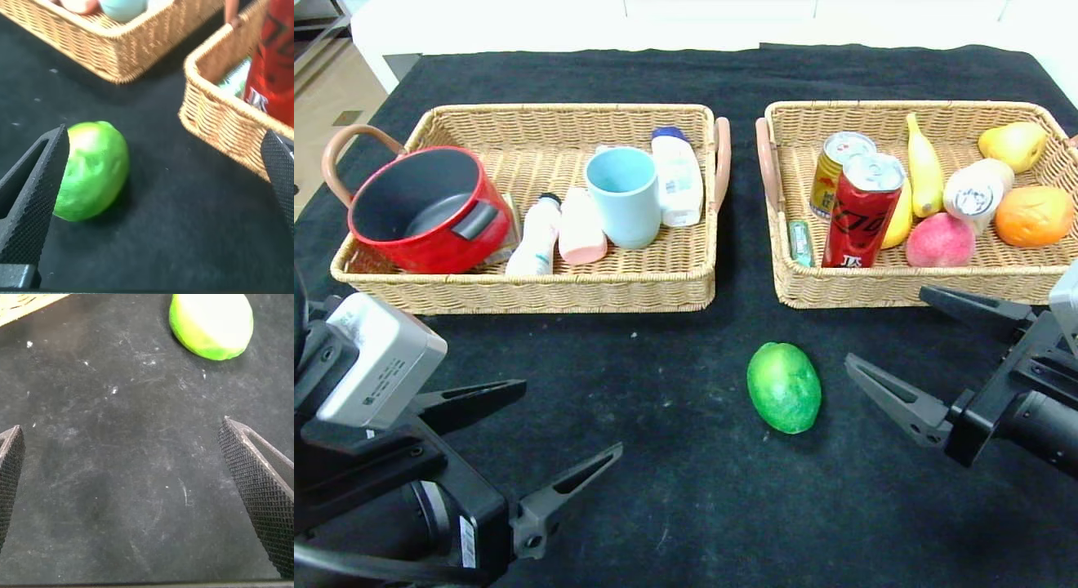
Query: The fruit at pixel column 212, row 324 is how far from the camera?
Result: 24.4 centimeters.
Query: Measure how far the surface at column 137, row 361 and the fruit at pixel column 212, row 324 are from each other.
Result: 7.3 centimeters.
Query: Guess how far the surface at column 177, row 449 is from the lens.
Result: 25.9 centimeters.
